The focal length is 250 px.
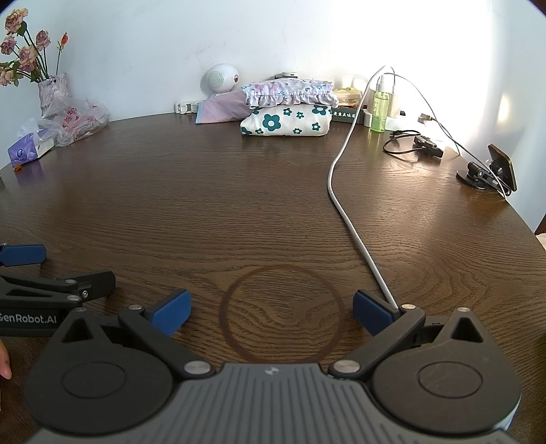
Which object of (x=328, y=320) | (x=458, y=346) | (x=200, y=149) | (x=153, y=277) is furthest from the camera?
(x=200, y=149)

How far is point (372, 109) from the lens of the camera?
1.642ft

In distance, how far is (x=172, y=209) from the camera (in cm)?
25.4

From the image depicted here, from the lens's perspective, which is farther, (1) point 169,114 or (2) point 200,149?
(1) point 169,114

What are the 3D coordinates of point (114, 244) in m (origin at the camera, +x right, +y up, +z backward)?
(-0.152, -0.010, -0.211)

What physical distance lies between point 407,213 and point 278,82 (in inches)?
11.58

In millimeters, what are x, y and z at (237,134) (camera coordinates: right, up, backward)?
(-69, 185, -453)

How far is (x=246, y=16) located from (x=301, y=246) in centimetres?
64.8

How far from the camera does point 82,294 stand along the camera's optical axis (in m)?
0.12

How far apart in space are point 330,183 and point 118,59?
2.683 ft

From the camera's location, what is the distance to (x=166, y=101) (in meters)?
0.67

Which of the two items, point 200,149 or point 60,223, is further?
point 200,149

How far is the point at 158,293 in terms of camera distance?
0.557ft

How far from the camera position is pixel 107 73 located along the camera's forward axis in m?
0.61

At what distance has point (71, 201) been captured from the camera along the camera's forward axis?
279mm

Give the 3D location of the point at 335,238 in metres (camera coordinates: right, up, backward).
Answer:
(0.053, -0.004, -0.220)

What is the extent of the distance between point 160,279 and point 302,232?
0.13 meters

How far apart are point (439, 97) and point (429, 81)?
0.05 m

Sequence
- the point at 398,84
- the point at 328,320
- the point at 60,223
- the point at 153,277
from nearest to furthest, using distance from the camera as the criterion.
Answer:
1. the point at 328,320
2. the point at 153,277
3. the point at 60,223
4. the point at 398,84

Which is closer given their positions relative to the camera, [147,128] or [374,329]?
[374,329]

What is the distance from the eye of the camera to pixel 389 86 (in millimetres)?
466

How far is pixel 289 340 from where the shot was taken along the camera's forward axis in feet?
0.48

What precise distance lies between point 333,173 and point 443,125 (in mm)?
522
